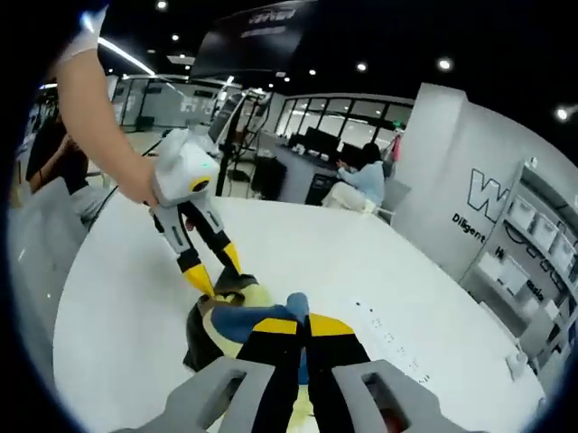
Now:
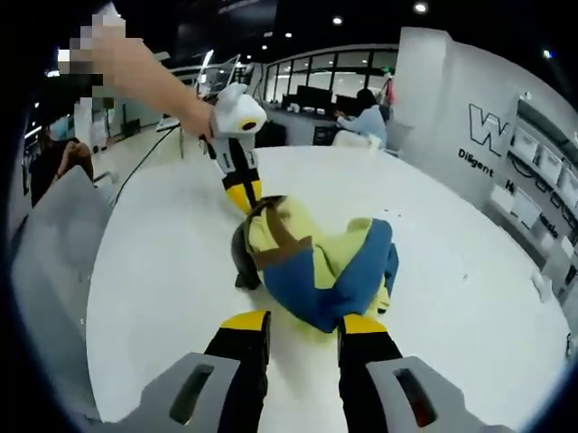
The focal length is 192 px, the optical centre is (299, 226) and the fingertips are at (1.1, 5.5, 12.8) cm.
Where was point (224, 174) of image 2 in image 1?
[177, 254]
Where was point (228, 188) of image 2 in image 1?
[184, 270]
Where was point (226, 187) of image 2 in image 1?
[182, 268]
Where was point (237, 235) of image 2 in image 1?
[191, 318]
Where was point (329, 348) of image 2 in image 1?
out of view
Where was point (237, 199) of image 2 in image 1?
[196, 281]
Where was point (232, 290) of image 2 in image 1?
[178, 366]
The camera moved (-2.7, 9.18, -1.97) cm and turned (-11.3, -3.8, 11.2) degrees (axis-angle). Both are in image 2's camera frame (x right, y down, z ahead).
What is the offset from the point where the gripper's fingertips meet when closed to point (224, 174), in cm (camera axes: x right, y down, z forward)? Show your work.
Match in image 1: (177, 254)
Lens distortion: too large to triangulate
Depth by eye ~ 27.1 cm
Right of the camera ~ -11.5 cm
Down from the camera ~ -7.9 cm
Offset = (right, down, depth) - fingertips = (-11.5, -7.9, 27.1) - (1.1, 5.5, 12.8) = (-12.6, -13.4, 14.3) cm
Would closing now pinch that exact spot? no
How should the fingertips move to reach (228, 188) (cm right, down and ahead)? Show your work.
Match in image 1: (184, 270)
Lens distortion: too large to triangulate
Depth by eye ~ 27.9 cm
Right of the camera ~ -11.1 cm
Down from the camera ~ -5.9 cm
Offset = (right, down, depth) - fingertips = (-11.1, -5.9, 27.9) - (1.1, 5.5, 12.8) = (-12.2, -11.4, 15.1) cm
Would closing now pinch that exact spot? no
